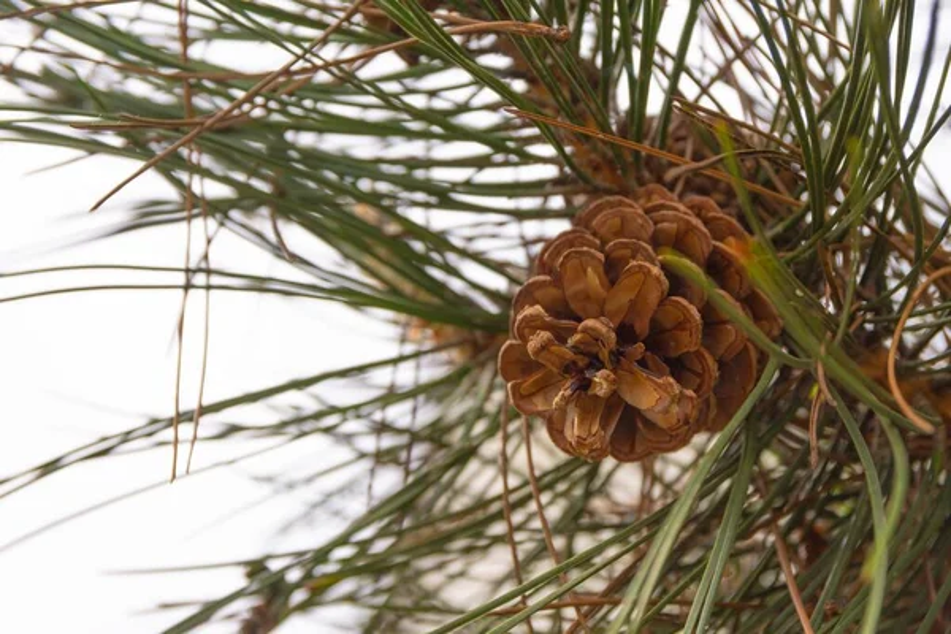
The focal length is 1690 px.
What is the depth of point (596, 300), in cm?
40.9
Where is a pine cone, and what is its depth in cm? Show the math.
Pixel: (633, 328)
Edge pixels: (563, 449), (712, 202)
Size in the image = √((712 − 563)² + (449 − 202)²) = 288 px
Actual size ≈ 7.0 cm
Distance = focal length × actual size ÷ size in the image = 1690 × 7.0 ÷ 288 = 41.1 cm
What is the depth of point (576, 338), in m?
0.400
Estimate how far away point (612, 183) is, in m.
0.461
